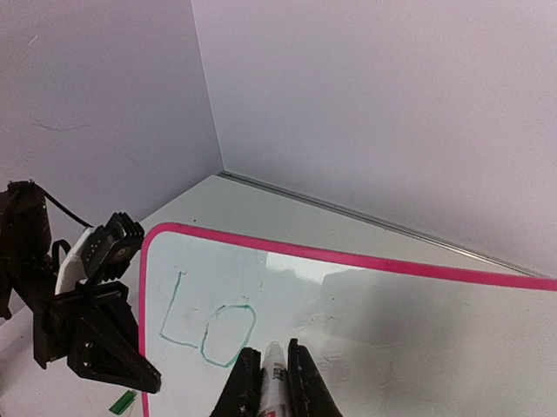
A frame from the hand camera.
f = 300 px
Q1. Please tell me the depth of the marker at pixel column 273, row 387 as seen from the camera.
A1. 0.069 m

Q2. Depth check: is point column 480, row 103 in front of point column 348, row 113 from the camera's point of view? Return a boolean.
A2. true

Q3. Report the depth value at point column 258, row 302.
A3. 0.161 m

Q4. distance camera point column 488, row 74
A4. 0.318 m

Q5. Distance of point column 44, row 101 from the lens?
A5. 0.420 m

